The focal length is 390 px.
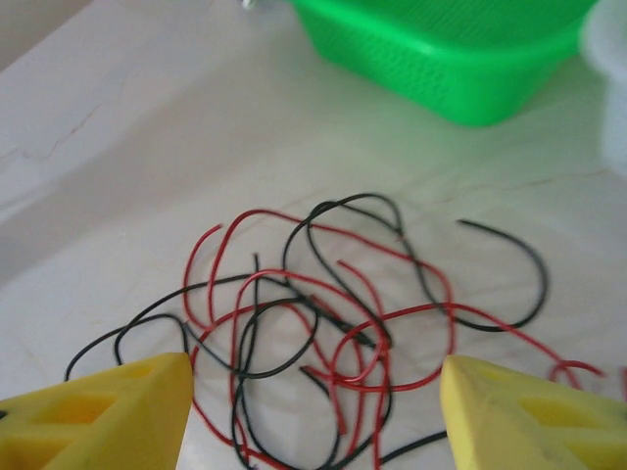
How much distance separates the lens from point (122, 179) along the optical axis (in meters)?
0.35

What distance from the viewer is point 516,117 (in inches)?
11.16

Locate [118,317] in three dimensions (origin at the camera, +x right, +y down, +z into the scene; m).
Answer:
(-0.147, 0.063, 0.291)

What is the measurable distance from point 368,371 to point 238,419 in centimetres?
8.8

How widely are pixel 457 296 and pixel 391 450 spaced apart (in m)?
0.10

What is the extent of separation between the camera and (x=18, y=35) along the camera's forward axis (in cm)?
53.9

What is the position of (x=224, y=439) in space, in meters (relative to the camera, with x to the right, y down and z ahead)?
(-0.053, 0.124, 0.232)

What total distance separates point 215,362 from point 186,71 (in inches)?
11.87

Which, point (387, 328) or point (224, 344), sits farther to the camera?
point (224, 344)

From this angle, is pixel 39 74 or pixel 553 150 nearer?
pixel 553 150

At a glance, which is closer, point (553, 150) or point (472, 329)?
point (472, 329)

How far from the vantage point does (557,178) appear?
0.26 meters

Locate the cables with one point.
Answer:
[334,313]

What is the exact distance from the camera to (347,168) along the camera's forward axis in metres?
0.30

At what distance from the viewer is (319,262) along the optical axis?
27.0 centimetres

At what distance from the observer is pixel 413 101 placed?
303 mm

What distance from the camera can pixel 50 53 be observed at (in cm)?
48.4

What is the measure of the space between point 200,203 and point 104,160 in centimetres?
13.0
